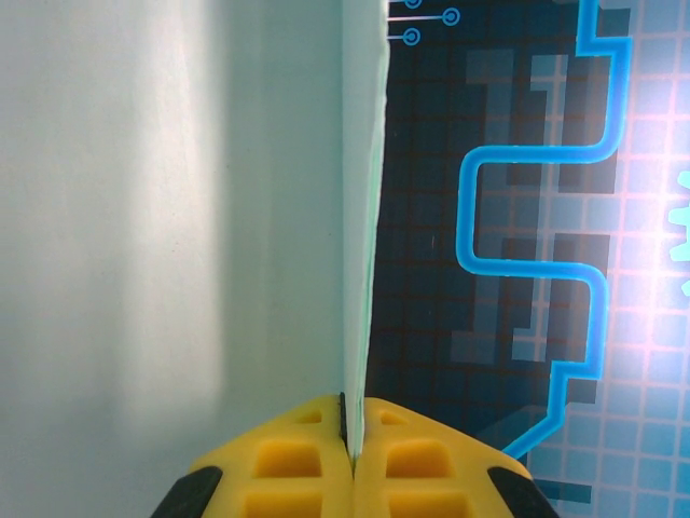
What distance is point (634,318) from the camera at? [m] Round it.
~0.42 m
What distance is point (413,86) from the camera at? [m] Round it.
~0.43 m
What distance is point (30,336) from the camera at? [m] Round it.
~0.12 m
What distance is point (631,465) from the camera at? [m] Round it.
~0.43 m
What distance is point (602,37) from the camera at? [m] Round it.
~0.40 m
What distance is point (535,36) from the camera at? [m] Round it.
~0.41 m
